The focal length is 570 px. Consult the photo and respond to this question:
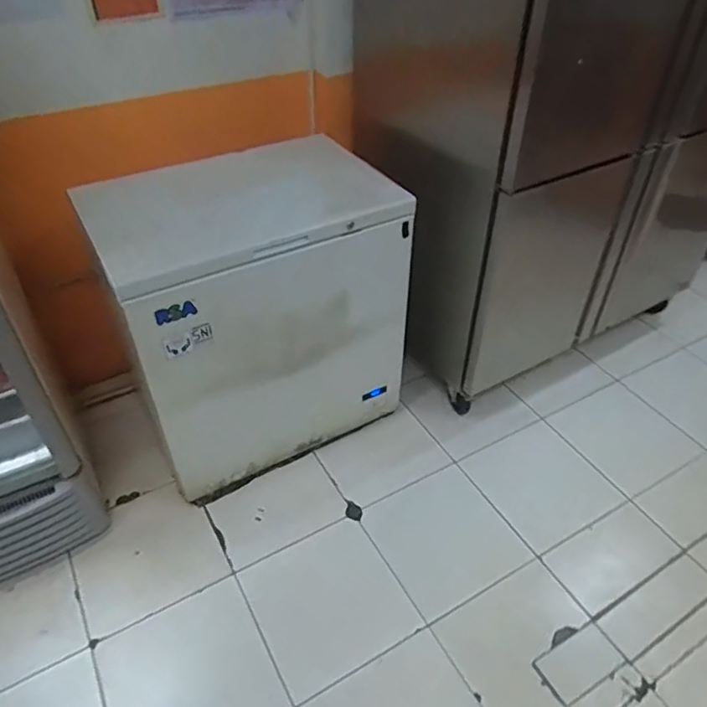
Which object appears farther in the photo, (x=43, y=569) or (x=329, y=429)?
(x=329, y=429)

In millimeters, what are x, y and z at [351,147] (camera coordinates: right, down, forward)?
(-8, -742, 2071)

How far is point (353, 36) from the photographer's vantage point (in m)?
1.779

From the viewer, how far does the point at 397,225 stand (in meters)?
1.540

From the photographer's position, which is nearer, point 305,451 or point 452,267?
point 305,451

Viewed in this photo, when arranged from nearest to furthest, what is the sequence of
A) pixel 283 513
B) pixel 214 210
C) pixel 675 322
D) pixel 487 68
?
pixel 214 210 → pixel 283 513 → pixel 487 68 → pixel 675 322

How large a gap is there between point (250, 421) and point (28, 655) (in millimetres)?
800

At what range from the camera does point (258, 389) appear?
166.5cm

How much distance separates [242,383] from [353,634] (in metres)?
0.746

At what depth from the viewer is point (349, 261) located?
1.553 metres

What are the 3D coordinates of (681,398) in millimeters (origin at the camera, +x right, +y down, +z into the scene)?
(1222, 167, 2140)

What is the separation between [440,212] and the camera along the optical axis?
2.327m

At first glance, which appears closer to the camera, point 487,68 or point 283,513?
point 283,513

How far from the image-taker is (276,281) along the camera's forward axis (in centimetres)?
145.3

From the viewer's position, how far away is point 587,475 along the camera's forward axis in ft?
6.234

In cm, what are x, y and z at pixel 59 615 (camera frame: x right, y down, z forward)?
(-77.2, 68.8, 150.9)

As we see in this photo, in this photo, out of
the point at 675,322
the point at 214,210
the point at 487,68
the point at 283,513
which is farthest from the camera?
the point at 675,322

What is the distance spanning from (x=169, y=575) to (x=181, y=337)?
720 millimetres

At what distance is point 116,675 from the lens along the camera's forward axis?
145.2cm

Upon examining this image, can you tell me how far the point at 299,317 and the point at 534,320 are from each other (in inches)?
30.49

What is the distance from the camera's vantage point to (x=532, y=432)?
6.646 ft

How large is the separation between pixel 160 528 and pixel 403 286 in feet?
3.326

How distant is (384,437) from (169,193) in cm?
102.4
